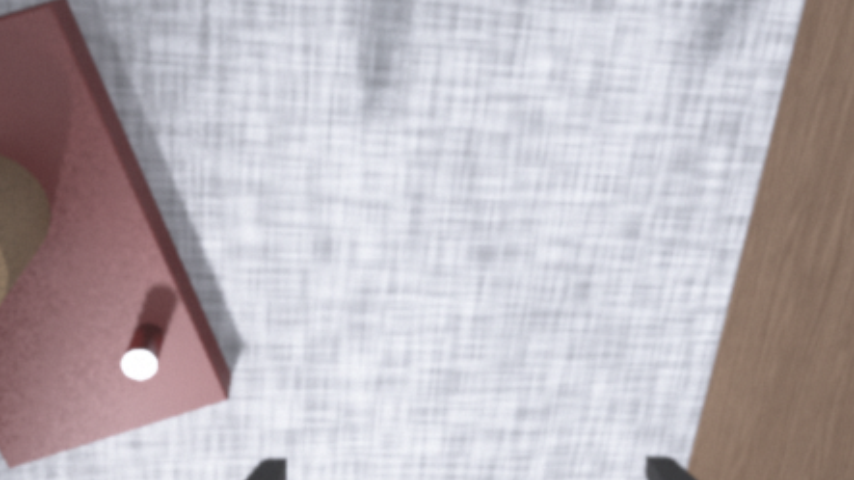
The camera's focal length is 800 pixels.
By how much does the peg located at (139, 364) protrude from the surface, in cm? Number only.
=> 1.3
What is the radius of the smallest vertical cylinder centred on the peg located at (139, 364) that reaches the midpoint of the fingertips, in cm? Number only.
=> 7.5
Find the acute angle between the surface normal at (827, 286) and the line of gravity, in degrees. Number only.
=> 0
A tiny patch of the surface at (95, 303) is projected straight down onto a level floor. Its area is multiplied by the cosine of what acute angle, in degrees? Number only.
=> 0
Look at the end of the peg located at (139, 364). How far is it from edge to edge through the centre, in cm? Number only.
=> 0.8
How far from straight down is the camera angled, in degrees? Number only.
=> 27
